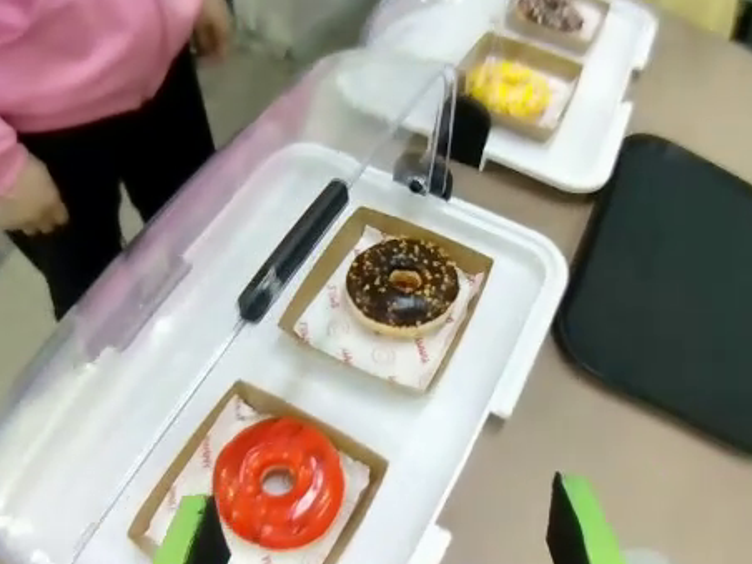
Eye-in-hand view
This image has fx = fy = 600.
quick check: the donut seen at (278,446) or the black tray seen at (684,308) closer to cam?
The donut is closest.
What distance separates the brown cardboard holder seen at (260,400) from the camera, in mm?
447 millimeters, roughly.
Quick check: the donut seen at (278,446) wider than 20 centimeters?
No
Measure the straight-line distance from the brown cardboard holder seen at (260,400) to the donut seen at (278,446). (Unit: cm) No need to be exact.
Close to 5 centimeters.
